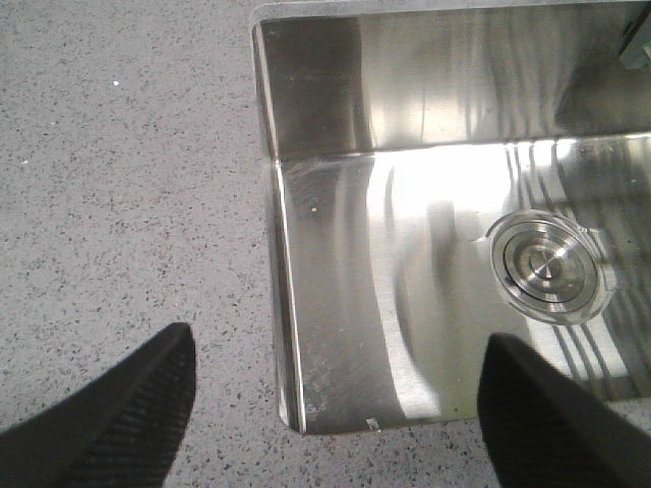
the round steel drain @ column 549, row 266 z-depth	53.6 centimetres.
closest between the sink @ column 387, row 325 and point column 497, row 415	Point column 497, row 415.
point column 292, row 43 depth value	42.0 centimetres.
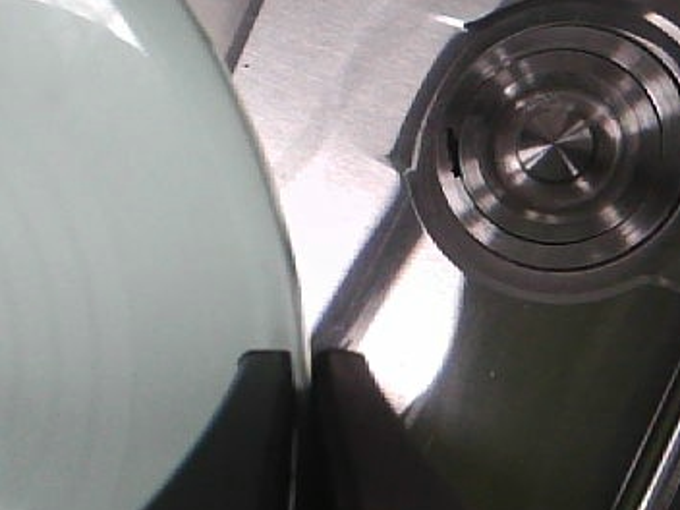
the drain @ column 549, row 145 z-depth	40.8 centimetres.
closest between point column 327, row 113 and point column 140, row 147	Point column 140, row 147.
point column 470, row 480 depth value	40.5 centimetres.
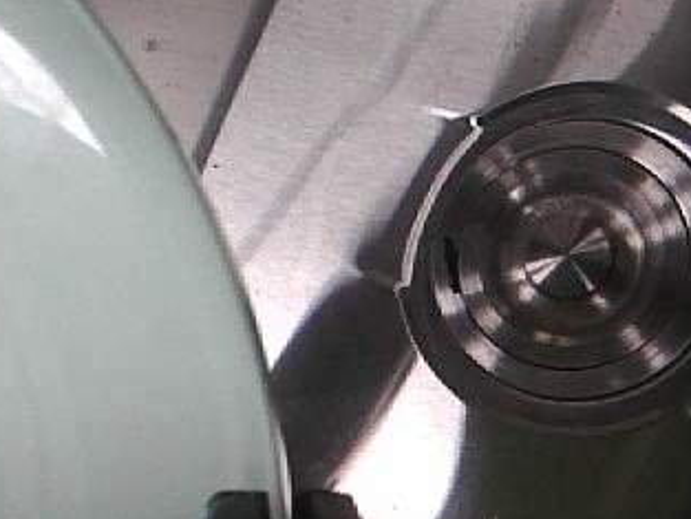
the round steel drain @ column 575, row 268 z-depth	41.2 centimetres.
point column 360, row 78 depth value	45.7 centimetres.
